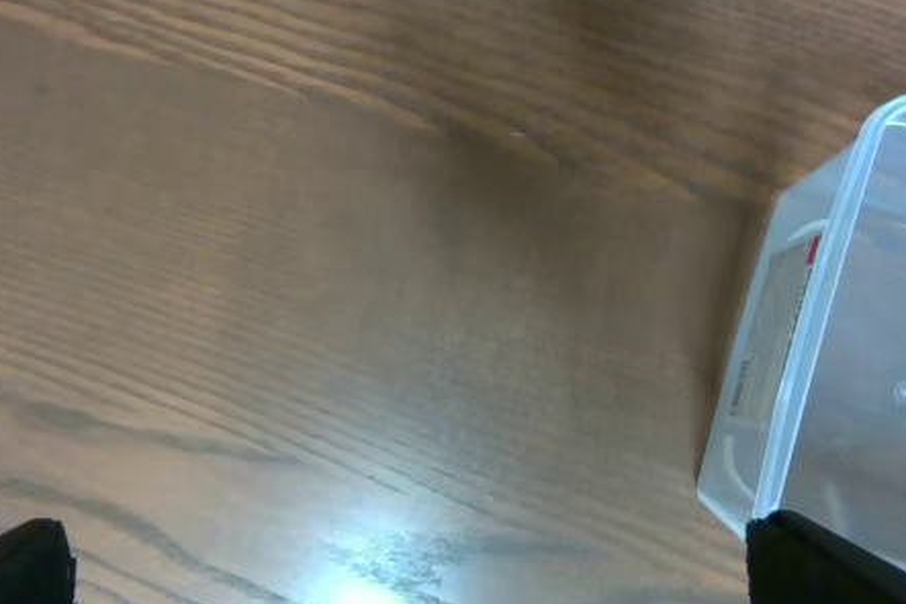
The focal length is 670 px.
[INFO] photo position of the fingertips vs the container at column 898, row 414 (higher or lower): lower
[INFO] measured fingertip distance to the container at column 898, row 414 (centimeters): 32.2
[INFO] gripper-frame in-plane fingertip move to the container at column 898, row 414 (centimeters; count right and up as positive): 22.8, -11.5
